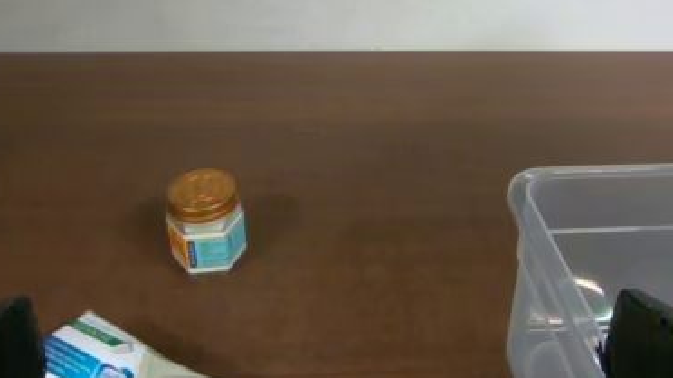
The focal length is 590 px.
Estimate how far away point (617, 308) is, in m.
0.09
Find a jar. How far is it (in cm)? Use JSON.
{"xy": [205, 210], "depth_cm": 32.4}
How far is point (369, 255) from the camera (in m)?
0.36
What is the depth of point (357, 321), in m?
0.32
